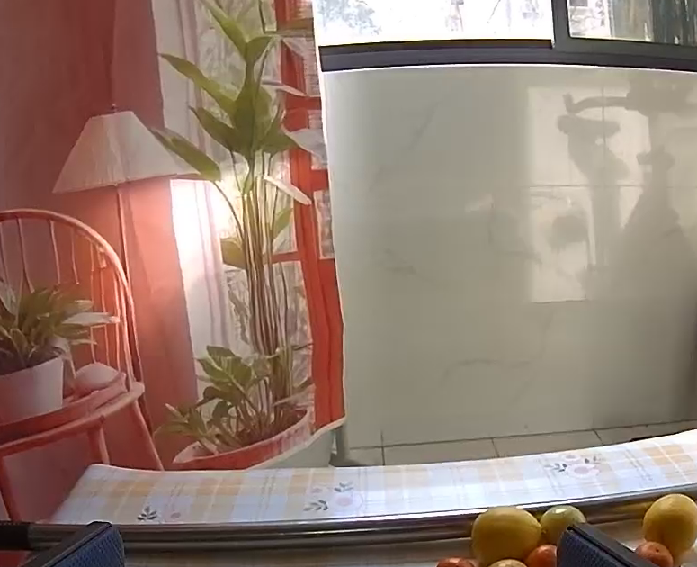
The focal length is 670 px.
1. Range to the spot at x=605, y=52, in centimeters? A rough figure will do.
I'd estimate 157 cm.
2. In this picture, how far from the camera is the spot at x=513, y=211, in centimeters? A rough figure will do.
Its depth is about 160 cm.
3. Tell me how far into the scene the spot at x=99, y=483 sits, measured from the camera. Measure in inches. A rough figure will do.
29 in from the camera.
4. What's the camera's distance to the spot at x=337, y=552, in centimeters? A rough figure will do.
Somewhere near 58 cm.
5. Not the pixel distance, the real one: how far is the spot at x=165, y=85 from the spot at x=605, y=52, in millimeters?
approx 1104 mm
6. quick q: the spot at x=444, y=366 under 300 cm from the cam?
Yes.
